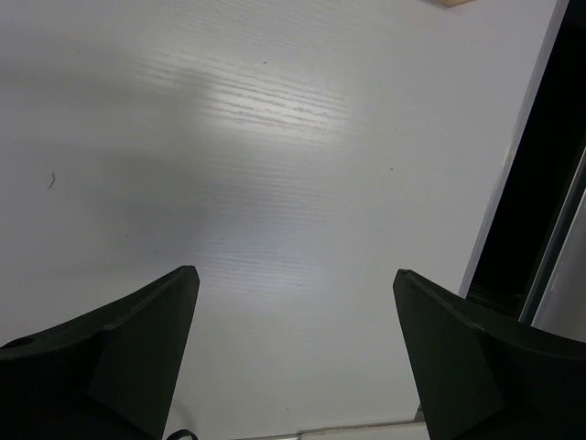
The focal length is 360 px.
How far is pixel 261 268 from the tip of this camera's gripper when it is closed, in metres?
0.152

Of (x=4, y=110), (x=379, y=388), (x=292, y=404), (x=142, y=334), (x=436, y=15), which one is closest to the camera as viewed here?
(x=142, y=334)

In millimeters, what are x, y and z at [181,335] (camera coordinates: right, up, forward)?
(-43, -40, 130)

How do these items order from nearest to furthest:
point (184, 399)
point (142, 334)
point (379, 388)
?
point (142, 334) < point (184, 399) < point (379, 388)

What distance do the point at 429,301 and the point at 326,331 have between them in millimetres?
242

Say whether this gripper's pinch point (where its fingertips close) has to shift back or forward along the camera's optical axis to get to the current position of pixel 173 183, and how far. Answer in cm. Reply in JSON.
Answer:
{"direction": "forward", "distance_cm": 10.7}

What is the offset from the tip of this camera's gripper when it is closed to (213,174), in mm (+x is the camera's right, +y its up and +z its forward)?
(-60, 58, 113)

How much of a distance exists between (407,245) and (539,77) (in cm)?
18.8

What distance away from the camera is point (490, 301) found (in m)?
0.409

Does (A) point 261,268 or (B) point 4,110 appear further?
(A) point 261,268

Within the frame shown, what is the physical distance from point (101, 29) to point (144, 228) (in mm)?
129

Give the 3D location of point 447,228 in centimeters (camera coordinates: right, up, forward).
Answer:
(13.9, -0.4, 33.9)

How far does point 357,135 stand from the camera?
0.284m

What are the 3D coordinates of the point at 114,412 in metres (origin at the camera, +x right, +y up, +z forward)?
(-0.043, -0.044, 0.083)

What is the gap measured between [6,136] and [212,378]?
0.780ft

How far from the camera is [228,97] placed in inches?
9.77

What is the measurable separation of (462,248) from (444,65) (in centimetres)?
17.1

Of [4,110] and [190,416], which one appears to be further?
[190,416]

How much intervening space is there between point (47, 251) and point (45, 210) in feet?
0.097

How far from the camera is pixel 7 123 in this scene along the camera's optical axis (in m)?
0.217

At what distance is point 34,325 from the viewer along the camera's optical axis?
259 mm

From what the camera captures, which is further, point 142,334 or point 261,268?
point 261,268

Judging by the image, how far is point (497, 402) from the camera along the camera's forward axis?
7.2 centimetres

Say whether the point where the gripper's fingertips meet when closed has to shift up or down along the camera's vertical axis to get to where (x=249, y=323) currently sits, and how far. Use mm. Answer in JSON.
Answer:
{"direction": "down", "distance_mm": 63}

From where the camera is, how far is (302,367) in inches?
13.47

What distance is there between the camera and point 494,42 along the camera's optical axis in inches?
11.49

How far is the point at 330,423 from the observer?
377 mm
